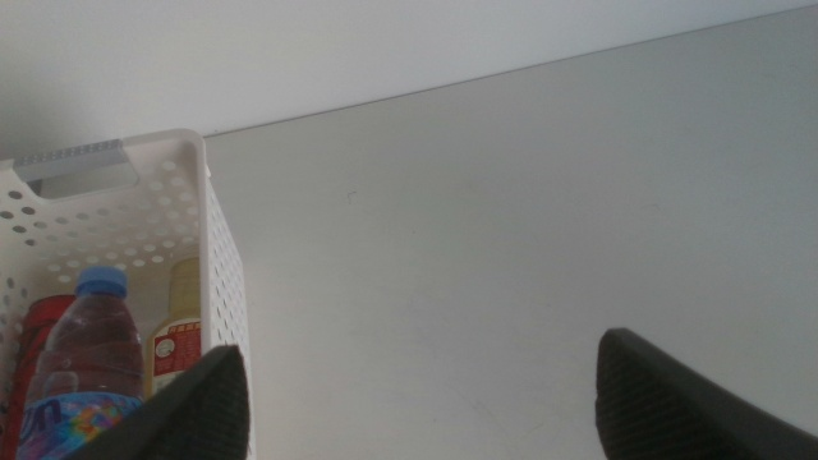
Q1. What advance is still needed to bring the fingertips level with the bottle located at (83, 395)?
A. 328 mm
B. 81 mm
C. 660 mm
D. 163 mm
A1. D

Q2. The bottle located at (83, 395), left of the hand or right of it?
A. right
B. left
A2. B

